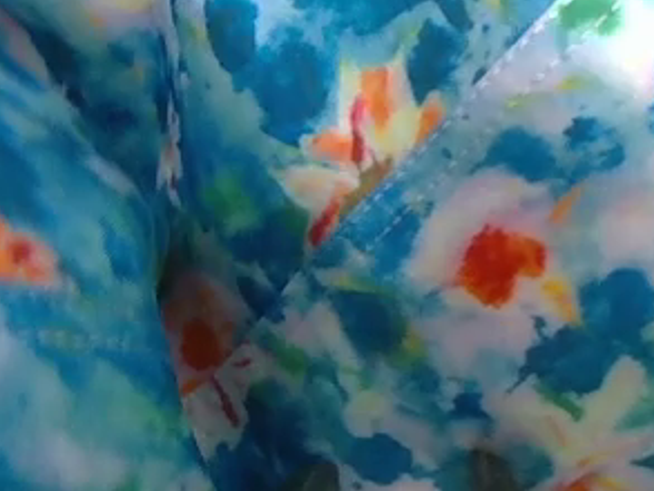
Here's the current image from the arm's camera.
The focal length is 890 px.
Prompt: What distance is the blue skirt @ <451, 291> from the camera at in cm? Reply in plain English.
Response: Estimated at 14.2 centimeters.

Prompt: Is the distance from the camera to the surface at <315, 12> greater than the distance to the surface at <83, 456>?
Response: yes

Prompt: From the camera's viewpoint, is the surface at <503, 320> closer in than the surface at <177, 79>?
Response: yes

